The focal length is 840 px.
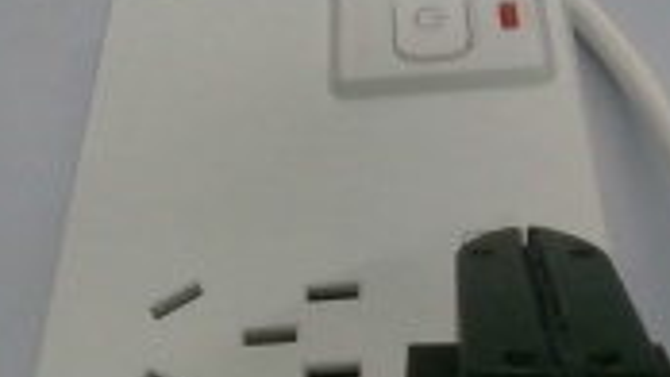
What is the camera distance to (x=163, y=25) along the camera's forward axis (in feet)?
0.530

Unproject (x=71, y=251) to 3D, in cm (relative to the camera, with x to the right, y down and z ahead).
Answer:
(-4.0, 1.0, 13.6)

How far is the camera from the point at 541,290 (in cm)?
8.9

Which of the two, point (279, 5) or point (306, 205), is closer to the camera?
point (306, 205)

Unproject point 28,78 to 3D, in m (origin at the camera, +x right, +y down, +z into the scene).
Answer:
(-0.066, -0.023, 0.194)

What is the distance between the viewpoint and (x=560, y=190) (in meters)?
0.128

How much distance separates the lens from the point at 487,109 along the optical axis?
0.140 metres

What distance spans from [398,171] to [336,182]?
0.39 inches

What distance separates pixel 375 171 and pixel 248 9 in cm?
4.5

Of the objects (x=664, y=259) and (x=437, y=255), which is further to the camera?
(x=664, y=259)

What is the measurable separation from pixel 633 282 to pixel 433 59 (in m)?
0.053

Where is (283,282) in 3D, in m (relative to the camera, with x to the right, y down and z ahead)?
(-0.007, 0.014, 0.126)

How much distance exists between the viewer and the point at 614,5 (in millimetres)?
183

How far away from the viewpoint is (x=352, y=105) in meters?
0.144

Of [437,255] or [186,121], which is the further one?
[186,121]

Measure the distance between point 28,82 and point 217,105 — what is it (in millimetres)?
65

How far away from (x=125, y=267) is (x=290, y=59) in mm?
47

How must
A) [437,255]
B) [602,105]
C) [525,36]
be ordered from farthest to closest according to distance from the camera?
1. [602,105]
2. [525,36]
3. [437,255]

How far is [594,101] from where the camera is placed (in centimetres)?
16.9

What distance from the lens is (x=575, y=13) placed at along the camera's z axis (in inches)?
6.88

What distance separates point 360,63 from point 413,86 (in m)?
0.010

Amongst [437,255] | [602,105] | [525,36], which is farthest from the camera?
[602,105]

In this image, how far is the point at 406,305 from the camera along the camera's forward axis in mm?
121
